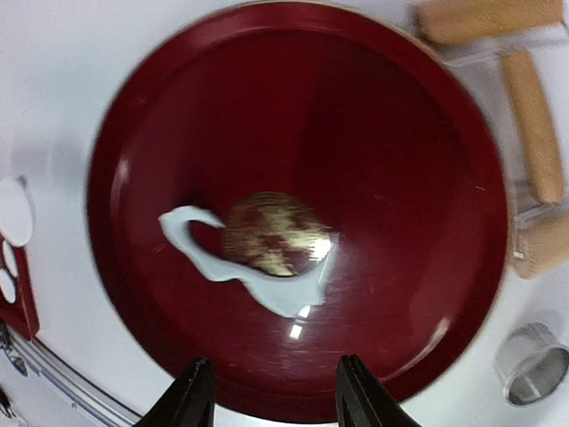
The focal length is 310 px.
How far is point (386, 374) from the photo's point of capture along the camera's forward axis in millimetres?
202

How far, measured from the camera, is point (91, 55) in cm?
21.0

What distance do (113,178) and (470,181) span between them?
25.2cm

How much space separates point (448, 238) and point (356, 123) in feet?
0.30

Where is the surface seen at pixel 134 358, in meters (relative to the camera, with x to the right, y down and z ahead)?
(-0.153, 0.154, 0.278)

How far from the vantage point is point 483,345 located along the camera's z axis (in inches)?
7.17

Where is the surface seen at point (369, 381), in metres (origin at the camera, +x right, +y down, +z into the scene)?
(0.026, 0.047, 0.075)

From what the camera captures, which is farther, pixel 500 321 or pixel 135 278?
pixel 135 278

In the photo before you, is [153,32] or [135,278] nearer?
[153,32]

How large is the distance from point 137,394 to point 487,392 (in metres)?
0.37

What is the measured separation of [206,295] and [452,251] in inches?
7.03

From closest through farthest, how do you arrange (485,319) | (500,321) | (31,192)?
(485,319) → (500,321) → (31,192)

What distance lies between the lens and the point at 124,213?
0.23 meters

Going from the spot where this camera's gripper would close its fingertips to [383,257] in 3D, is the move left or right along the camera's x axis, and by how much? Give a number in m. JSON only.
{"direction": "right", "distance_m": 0.065}

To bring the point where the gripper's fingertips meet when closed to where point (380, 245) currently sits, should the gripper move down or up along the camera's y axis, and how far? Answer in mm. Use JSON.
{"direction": "up", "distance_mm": 31}

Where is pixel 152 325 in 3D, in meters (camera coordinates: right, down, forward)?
(-0.110, 0.097, 0.241)

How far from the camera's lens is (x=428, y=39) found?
0.454 ft

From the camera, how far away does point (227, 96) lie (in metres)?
0.18

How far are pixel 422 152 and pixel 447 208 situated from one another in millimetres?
38

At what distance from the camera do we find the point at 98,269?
22.7cm

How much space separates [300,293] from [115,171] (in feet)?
0.55

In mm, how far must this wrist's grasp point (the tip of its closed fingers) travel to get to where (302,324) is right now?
122

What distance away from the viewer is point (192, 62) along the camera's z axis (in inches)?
7.13

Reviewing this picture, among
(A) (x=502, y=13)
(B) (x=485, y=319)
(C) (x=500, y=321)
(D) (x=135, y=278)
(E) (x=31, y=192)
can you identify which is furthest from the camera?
(E) (x=31, y=192)

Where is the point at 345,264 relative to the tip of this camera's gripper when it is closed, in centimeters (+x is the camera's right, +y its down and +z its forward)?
(4.1, -1.9, 10.0)

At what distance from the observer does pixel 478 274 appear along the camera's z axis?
0.17 m

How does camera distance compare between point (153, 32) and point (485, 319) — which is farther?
point (153, 32)
